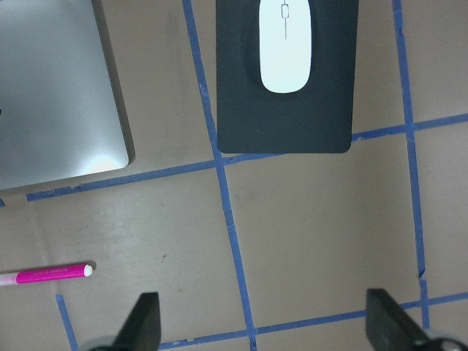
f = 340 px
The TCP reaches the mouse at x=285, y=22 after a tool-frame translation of 4.3 centimetres to the right, 20.3 centimetres up and 24.1 centimetres forward.
